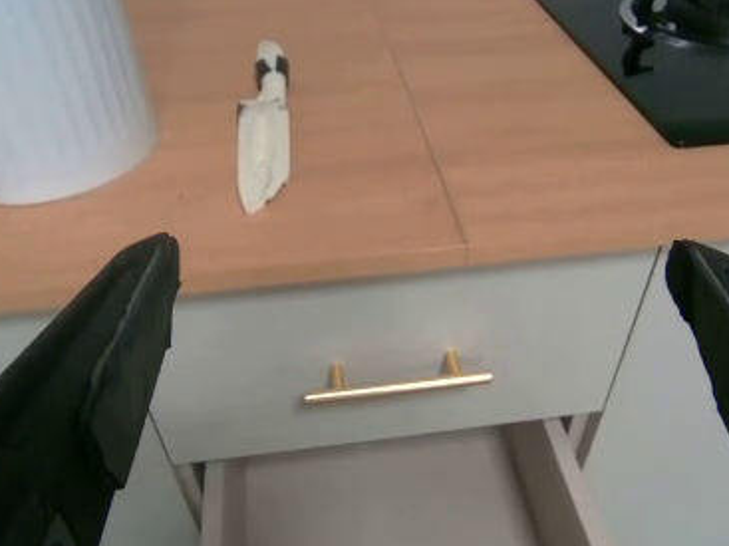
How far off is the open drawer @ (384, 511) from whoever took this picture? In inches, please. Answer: Roughly 23.6 in
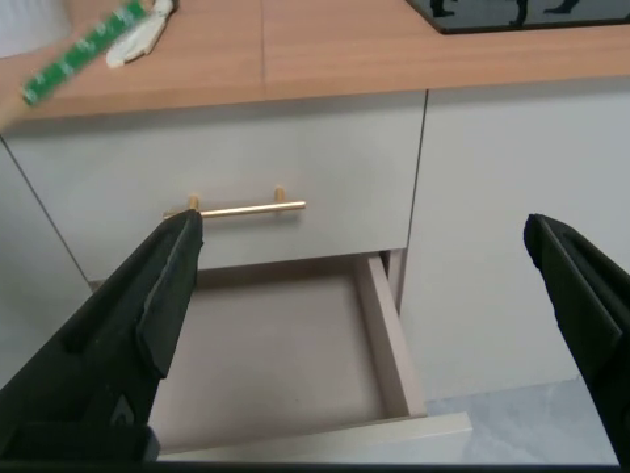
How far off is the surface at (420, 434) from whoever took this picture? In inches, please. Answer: Roughly 12.7 in
